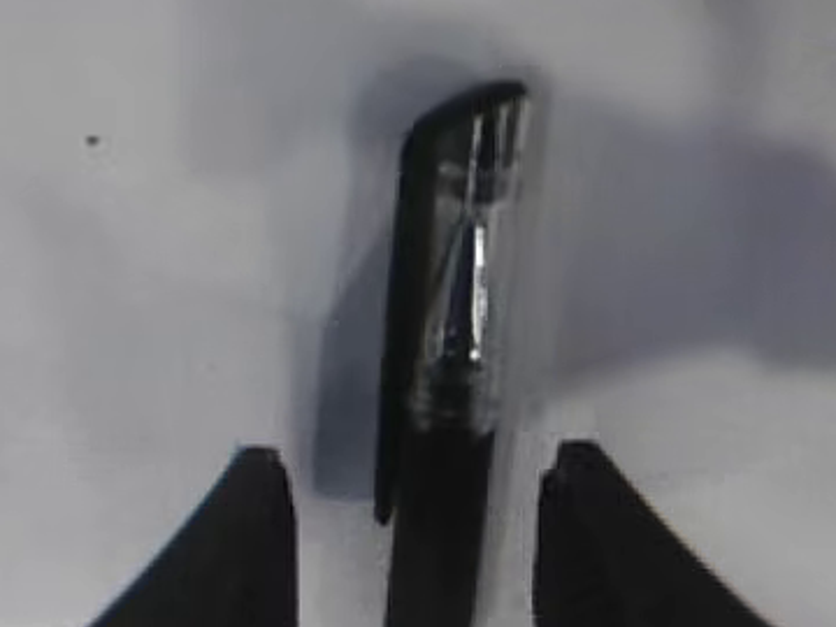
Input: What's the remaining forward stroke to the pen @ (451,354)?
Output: 0.7 cm or so.
